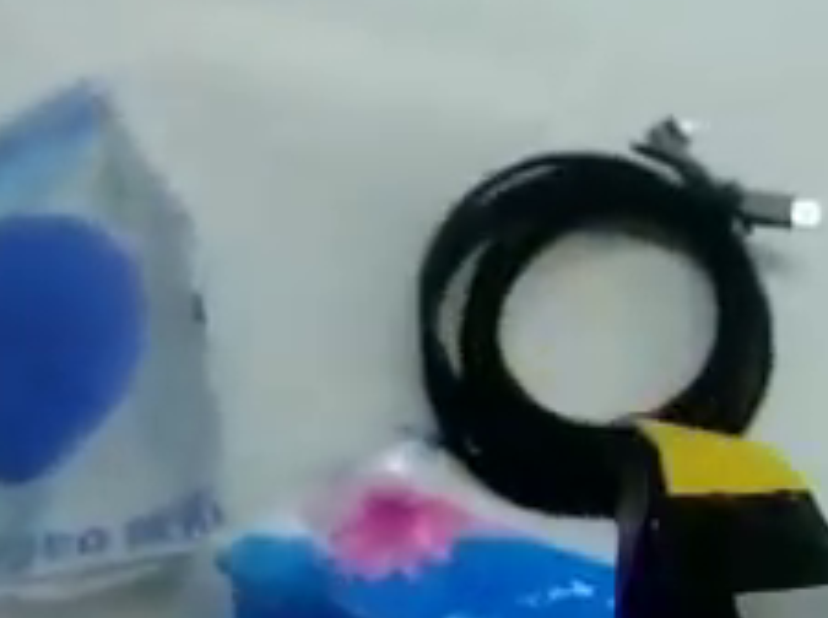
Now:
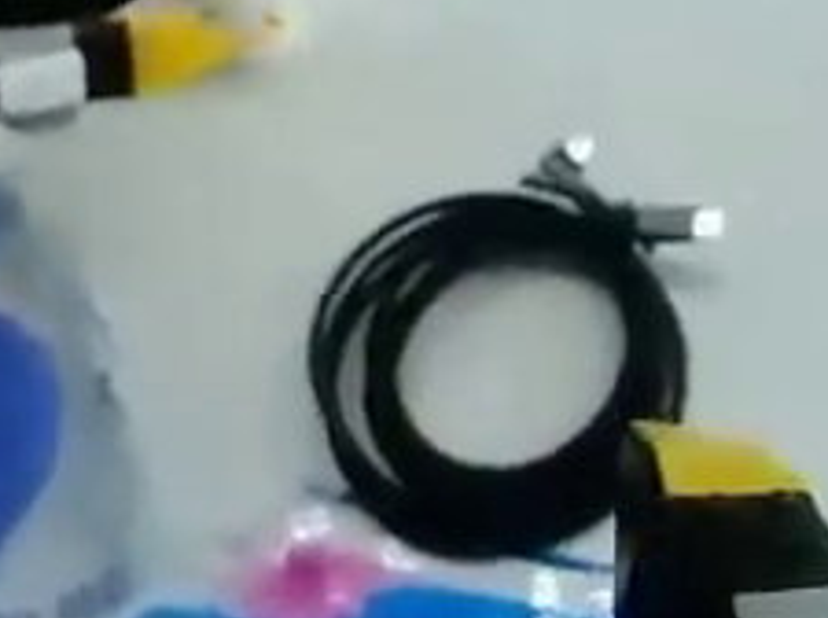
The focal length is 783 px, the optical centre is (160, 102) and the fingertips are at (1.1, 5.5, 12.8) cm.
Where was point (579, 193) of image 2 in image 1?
[686, 165]
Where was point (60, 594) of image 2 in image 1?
[132, 516]
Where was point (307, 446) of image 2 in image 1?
[401, 386]
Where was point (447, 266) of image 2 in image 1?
[552, 224]
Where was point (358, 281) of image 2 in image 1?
[465, 227]
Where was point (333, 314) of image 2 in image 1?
[436, 258]
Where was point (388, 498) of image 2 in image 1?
[482, 445]
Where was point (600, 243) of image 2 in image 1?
[701, 220]
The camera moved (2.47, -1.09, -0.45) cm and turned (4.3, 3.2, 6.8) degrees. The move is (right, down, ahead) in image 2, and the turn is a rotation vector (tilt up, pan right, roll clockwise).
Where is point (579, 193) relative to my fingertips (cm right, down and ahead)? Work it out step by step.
Match in image 1: (686, 165)
Lens distortion: too large to triangulate
Depth by eye ~ 20.7 cm
Right of the camera ~ 12.4 cm
Down from the camera ~ 2.7 cm
Offset = (right, down, depth) - fingertips = (12.4, 2.7, 20.7) - (1.1, 5.5, 12.8) = (11.3, -2.8, 7.9) cm
Between the fingers? no
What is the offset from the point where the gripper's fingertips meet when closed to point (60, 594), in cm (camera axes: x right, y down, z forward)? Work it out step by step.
Match in image 1: (132, 516)
Lens distortion: too large to triangulate
Depth by eye ~ 18.8 cm
Right of the camera ~ -2.8 cm
Down from the camera ~ 13.9 cm
Offset = (right, down, depth) - fingertips = (-2.8, 13.9, 18.8) - (1.1, 5.5, 12.8) = (-3.9, 8.4, 6.0) cm
Between the fingers? no
